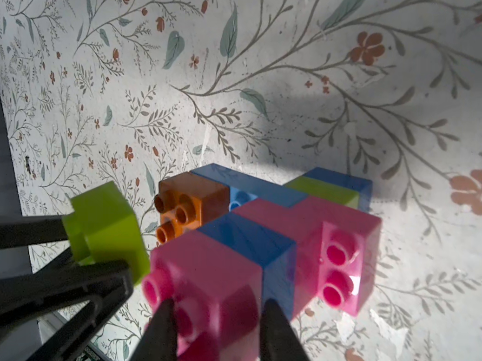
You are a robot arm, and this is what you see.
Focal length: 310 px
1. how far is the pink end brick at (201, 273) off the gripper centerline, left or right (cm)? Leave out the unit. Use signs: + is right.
-0.7
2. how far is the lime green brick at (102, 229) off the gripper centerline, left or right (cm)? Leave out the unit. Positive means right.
-4.5
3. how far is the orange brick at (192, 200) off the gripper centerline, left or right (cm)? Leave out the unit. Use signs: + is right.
-1.6
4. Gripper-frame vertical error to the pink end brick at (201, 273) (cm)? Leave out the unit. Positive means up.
1.5
